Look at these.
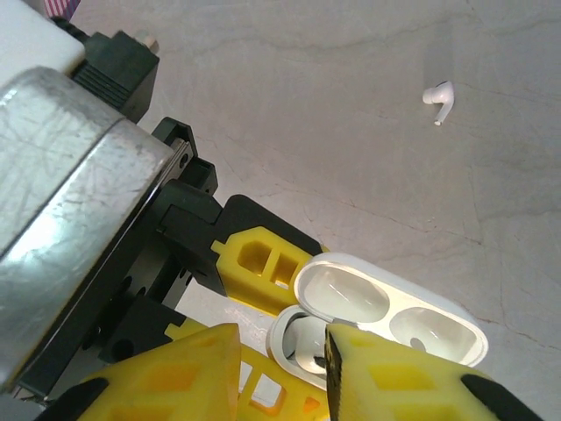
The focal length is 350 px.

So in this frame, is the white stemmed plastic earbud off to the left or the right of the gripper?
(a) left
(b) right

b

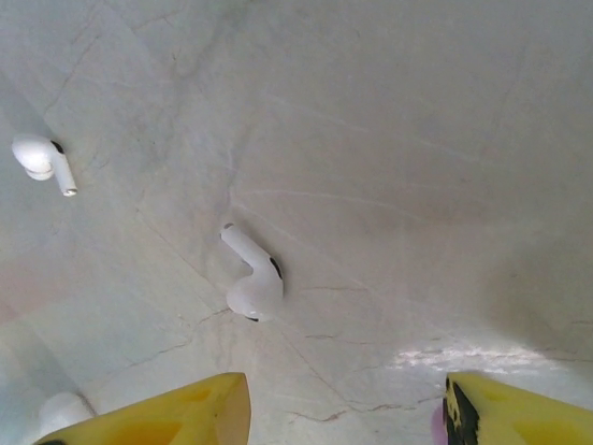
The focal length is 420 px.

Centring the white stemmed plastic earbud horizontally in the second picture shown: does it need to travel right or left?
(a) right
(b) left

a

